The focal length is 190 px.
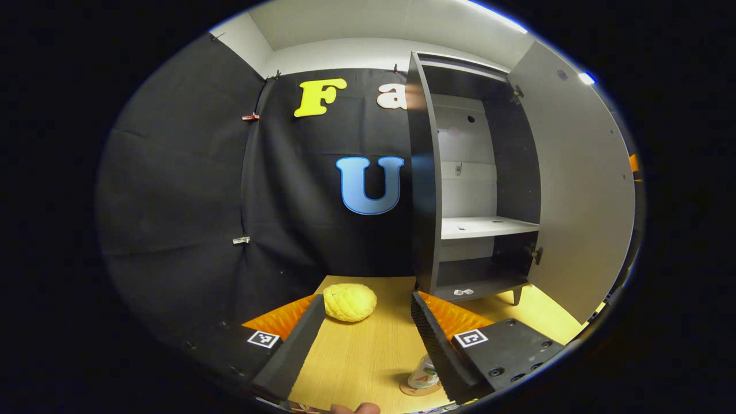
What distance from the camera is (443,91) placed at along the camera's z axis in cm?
57.0

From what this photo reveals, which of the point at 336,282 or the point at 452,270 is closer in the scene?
the point at 452,270

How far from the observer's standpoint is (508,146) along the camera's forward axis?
0.485m

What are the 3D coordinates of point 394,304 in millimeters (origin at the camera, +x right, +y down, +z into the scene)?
(98, 388, 574)

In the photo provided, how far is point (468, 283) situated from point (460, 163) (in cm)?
48.4

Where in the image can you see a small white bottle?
(425, 373)

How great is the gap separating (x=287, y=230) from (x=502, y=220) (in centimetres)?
91.0

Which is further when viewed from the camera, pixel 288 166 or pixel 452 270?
pixel 288 166

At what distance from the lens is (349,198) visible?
0.832m

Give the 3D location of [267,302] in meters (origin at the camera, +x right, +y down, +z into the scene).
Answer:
(-0.579, 0.612, 0.818)

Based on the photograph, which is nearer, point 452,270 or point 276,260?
point 452,270

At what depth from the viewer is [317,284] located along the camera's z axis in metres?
0.861

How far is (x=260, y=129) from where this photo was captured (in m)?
0.813

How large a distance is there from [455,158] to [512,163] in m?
0.223

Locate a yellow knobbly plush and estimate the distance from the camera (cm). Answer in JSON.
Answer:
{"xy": [349, 301], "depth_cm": 46.4}

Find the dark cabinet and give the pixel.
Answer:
(422, 190)

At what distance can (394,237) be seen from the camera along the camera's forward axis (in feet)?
2.773

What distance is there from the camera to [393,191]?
2.728 feet

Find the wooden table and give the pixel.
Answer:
[368, 351]

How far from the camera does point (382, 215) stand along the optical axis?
0.838 metres

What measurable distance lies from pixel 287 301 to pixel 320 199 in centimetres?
69.3
